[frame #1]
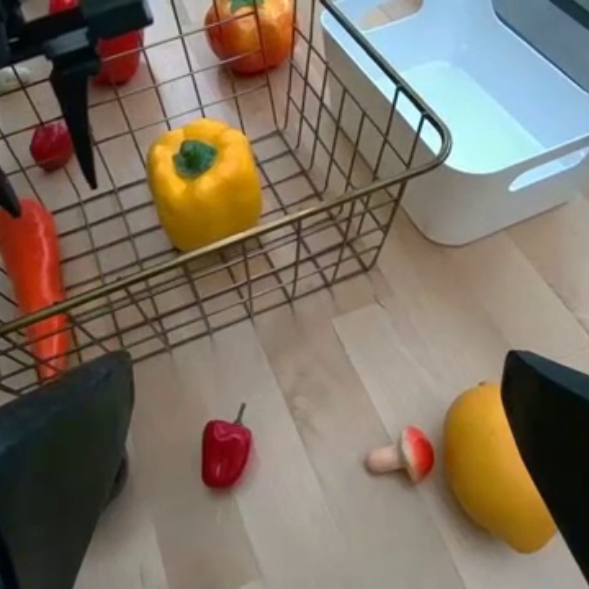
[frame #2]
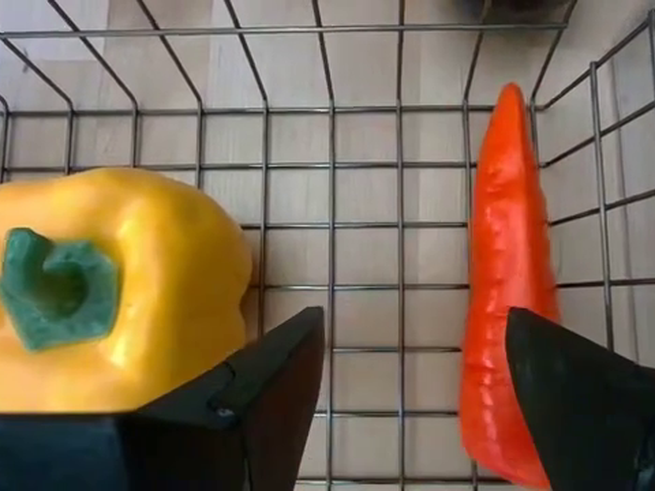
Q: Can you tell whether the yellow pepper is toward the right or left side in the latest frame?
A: Left
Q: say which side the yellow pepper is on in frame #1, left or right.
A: Left
